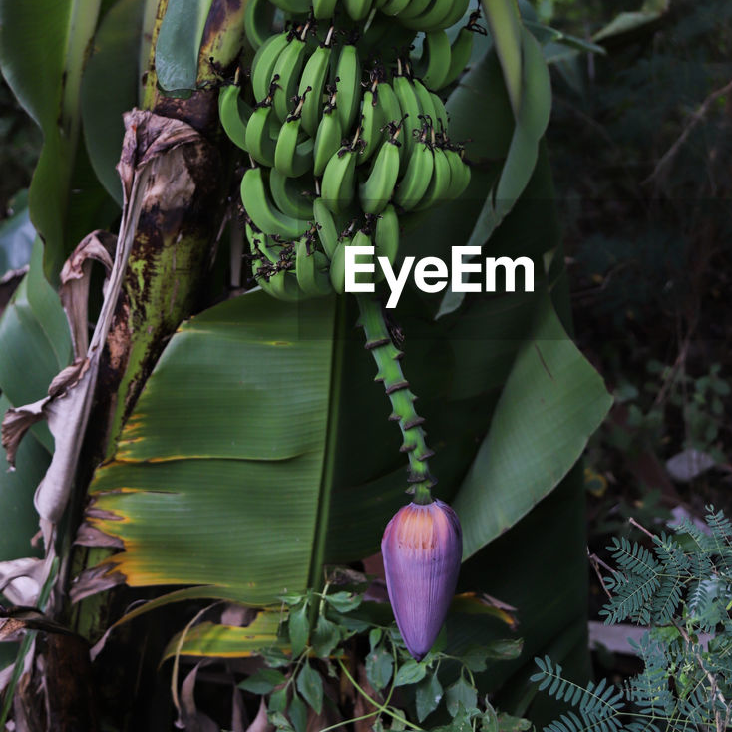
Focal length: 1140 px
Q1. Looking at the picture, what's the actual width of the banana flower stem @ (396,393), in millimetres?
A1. 24 millimetres.

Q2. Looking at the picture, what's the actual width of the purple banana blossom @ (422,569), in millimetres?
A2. 82 millimetres.

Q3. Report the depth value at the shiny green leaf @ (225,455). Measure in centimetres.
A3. 160.2 centimetres.

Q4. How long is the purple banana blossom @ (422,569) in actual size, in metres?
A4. 0.174 metres.

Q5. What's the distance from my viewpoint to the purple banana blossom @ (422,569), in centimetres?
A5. 127.6 centimetres.

